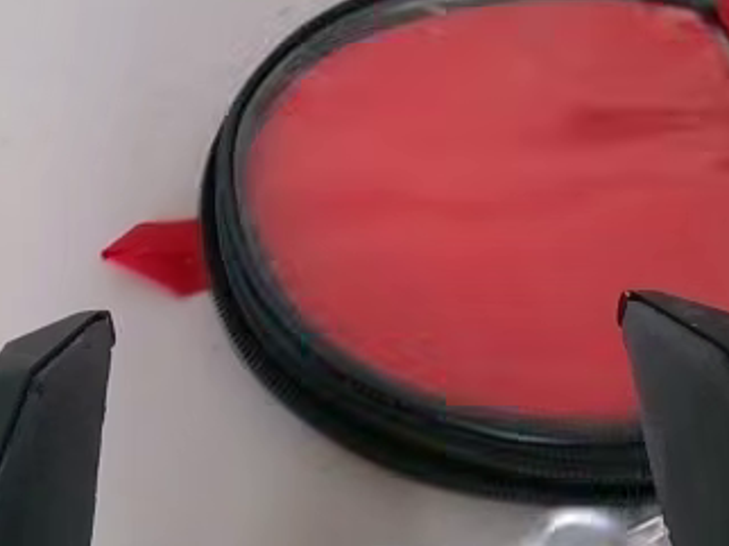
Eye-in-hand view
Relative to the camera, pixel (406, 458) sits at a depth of 0.210 m.
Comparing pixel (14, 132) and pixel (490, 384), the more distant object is pixel (14, 132).
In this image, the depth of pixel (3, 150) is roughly 0.278 m.
